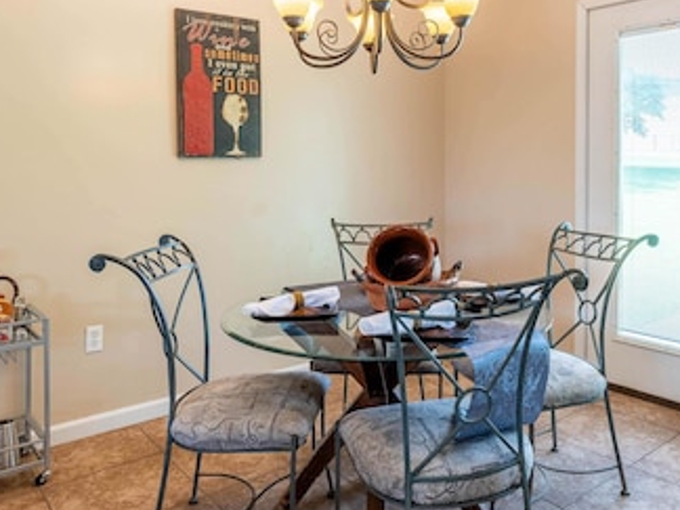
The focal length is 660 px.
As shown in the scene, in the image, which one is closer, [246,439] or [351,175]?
[246,439]

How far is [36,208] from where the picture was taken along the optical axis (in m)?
2.88

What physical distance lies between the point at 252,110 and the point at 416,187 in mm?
1219

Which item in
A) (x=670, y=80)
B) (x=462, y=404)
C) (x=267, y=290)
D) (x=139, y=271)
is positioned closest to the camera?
(x=462, y=404)

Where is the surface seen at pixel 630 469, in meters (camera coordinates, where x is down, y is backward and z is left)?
(0.84, -2.56, -1.15)

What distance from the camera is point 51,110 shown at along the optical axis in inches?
113

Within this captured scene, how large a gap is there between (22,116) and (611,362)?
2.99 meters

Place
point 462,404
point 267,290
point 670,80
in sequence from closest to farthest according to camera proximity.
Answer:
point 462,404 → point 670,80 → point 267,290

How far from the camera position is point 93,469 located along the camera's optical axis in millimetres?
2804

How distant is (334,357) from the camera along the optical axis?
1699 millimetres

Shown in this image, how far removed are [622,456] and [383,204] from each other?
1918 millimetres

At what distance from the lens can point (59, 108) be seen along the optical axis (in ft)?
9.47

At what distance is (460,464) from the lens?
164 cm

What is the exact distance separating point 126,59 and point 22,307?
1.15 metres

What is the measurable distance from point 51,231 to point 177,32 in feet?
3.45

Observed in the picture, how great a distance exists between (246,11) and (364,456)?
93.4 inches

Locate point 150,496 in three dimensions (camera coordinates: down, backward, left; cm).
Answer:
(87, -255, 68)

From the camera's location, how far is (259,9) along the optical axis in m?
3.32

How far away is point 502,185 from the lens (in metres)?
3.82

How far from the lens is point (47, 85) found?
2.85 m

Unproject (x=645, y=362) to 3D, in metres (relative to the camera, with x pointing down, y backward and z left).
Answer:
(0.53, -3.20, -1.53)

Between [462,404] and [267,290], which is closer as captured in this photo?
[462,404]

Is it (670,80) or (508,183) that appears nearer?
(670,80)
